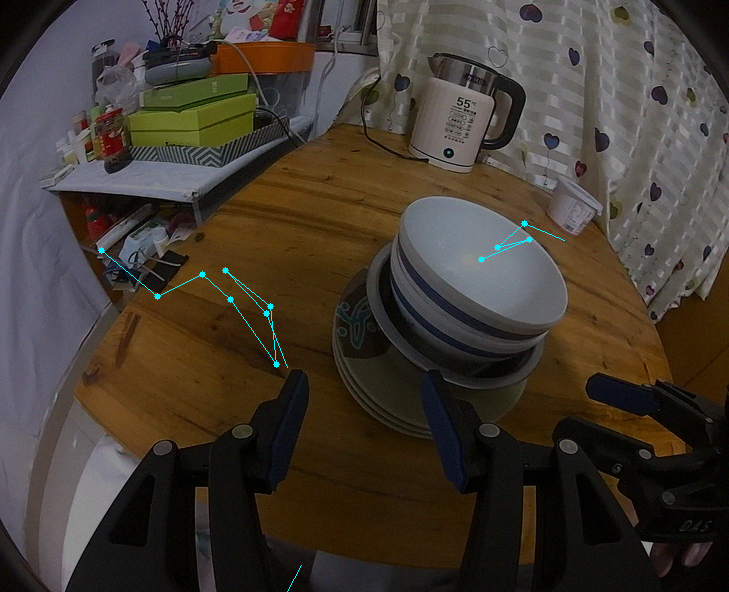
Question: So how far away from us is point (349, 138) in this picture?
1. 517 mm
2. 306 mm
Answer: 1. 517 mm

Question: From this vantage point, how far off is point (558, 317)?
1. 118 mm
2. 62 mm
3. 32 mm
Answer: 1. 118 mm

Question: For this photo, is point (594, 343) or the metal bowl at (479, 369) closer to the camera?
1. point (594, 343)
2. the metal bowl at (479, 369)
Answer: 2. the metal bowl at (479, 369)

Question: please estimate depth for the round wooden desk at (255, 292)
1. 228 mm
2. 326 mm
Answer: 1. 228 mm

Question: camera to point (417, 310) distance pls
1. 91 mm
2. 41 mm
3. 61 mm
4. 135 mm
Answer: 4. 135 mm

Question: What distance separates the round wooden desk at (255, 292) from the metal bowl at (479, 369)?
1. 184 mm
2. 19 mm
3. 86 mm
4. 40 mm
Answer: 1. 184 mm

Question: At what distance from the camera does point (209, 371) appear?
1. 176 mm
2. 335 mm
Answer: 1. 176 mm

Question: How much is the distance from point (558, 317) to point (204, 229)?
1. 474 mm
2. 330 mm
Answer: 2. 330 mm

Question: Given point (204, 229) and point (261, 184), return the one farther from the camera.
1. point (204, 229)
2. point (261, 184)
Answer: 2. point (261, 184)

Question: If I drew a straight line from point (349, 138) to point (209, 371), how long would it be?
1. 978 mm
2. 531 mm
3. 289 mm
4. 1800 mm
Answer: 2. 531 mm

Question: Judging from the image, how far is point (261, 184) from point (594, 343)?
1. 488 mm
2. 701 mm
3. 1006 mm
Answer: 1. 488 mm

